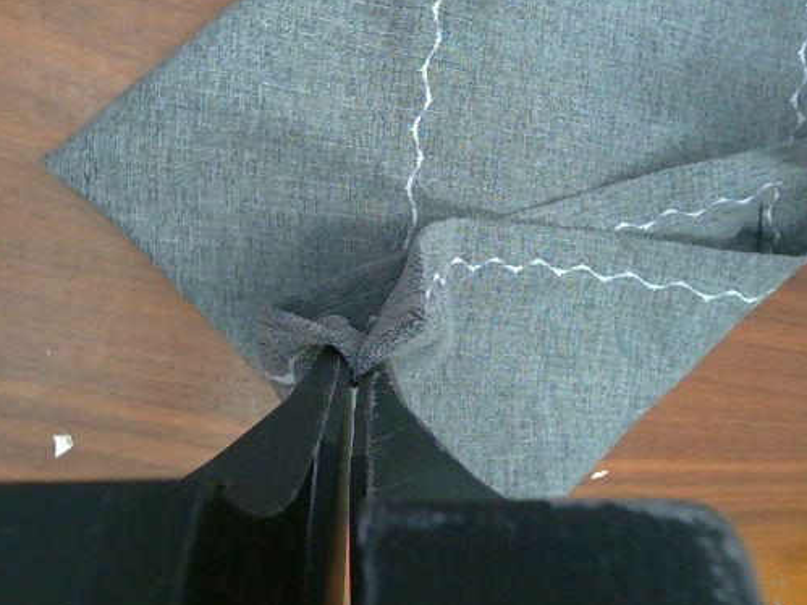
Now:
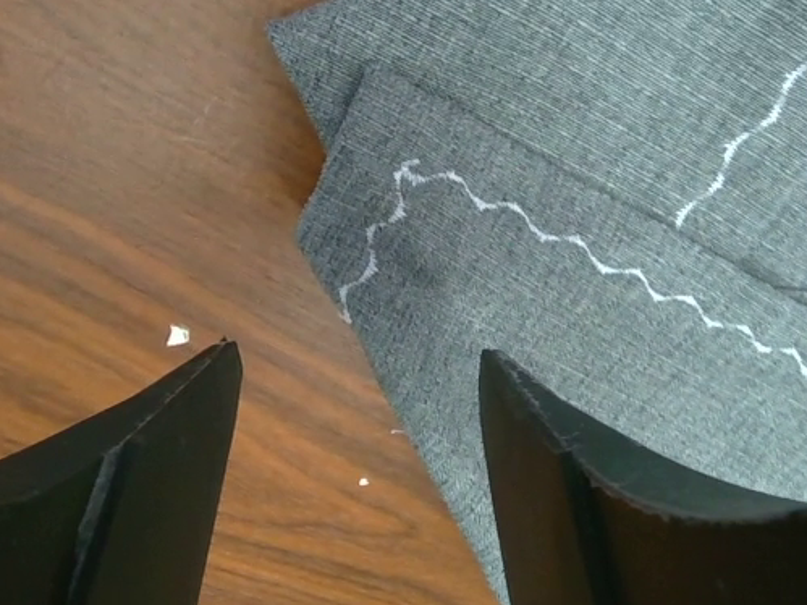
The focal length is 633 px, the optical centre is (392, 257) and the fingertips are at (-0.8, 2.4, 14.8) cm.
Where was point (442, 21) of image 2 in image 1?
[165, 111]
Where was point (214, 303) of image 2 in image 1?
[85, 400]
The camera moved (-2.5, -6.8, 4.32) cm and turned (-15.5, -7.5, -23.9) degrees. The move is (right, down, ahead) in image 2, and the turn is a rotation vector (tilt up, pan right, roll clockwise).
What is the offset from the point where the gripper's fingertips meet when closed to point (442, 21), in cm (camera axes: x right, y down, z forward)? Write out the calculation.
In image 1: (165, 111)
Lens distortion: small
With the camera's turn undone = (165, 111) rotated by (15.5, 7.5, 23.9) degrees = (353, -147)
Shift in y = -147 - 21 = -168 px
Pixels from centre = -147 - 257 = -404 px
Depth = (focal length · move down - pixels from centre · move ahead) / shift = (633 · (-6.8) - (-404) · 4.32) / (-168) = (-4304.4 - (-1745.28)) / (-168) = -2559.12 / (-168) = 15.2 cm
Right of the camera = (x - centre x) · depth / focal length = (442 - 392) · 15.2 / 633 = 1.2 cm
Down from the camera = (y - centre y) · depth / focal length = (21 - 257) · 15.2 / 633 = -5.7 cm
Offset = (right, down, depth) - fingertips = (1.2, -5.7, 15.2) - (-0.8, 2.4, 14.8) = (2.0, -8.1, 0.4) cm
Between the fingers? no
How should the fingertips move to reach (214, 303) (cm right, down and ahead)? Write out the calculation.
In image 1: (85, 400)
Lens distortion: small
With the camera's turn undone = (85, 400) rotated by (15.5, 7.5, 23.9) degrees = (185, 116)
Shift in y = 116 - 303 = -187 px
Pixels from centre = 116 - 257 = -141 px
Depth = (focal length · move down - pixels from centre · move ahead) / shift = (633 · (-6.8) - (-141) · 4.32) / (-187) = (-4304.4 - (-609.12)) / (-187) = -3695.28 / (-187) = 19.8 cm
Right of the camera = (x - centre x) · depth / focal length = (214 - 392) · 19.8 / 633 = -5.6 cm
Down from the camera = (y - centre y) · depth / focal length = (303 - 257) · 19.8 / 633 = 1.4 cm
Offset = (right, down, depth) - fingertips = (-5.6, 1.4, 19.8) - (-0.8, 2.4, 14.8) = (-4.8, -1.0, 5.0) cm
Between the fingers? no
